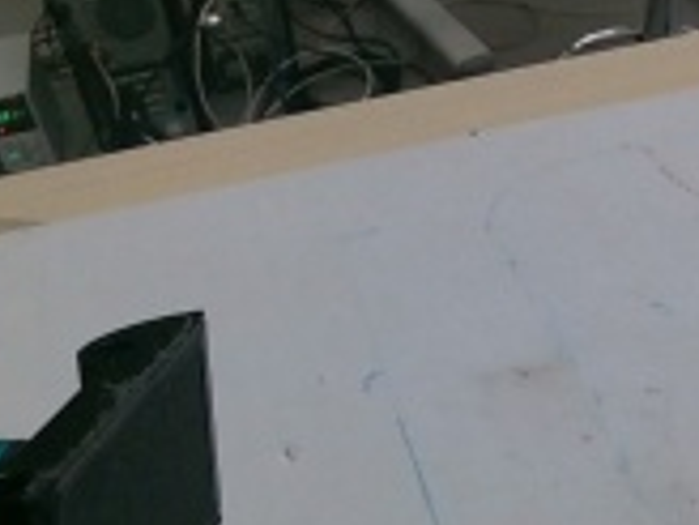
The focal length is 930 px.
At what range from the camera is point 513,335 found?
290 mm

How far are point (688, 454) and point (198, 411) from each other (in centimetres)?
18.8

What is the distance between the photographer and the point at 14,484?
71 mm

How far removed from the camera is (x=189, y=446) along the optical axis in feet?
0.313

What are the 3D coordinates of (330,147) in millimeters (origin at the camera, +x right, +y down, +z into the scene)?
(-7, -48, 399)

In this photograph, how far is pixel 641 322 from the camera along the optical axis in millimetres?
287

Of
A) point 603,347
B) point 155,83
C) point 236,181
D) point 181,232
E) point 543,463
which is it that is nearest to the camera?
point 543,463

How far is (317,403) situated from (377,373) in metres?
0.021

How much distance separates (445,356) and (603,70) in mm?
197

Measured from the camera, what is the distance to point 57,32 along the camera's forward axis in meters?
1.389

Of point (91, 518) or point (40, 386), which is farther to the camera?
point (40, 386)

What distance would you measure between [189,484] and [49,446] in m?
0.022

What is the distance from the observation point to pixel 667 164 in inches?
13.71

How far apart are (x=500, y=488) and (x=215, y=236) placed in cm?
15.1

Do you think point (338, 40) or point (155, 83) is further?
point (338, 40)

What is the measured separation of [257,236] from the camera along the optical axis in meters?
0.343

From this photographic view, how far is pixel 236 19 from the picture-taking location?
1.611 m

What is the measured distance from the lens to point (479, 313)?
0.980 feet

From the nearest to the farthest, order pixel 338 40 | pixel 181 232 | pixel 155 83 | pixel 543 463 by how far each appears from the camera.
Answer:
pixel 543 463 < pixel 181 232 < pixel 155 83 < pixel 338 40

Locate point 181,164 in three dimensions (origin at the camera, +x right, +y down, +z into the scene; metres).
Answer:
(-0.070, -0.041, 0.405)

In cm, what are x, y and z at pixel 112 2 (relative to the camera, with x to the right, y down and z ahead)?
(-32.9, -36.5, 136.8)

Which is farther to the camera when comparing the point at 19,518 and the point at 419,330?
the point at 419,330

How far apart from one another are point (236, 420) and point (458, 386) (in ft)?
0.221
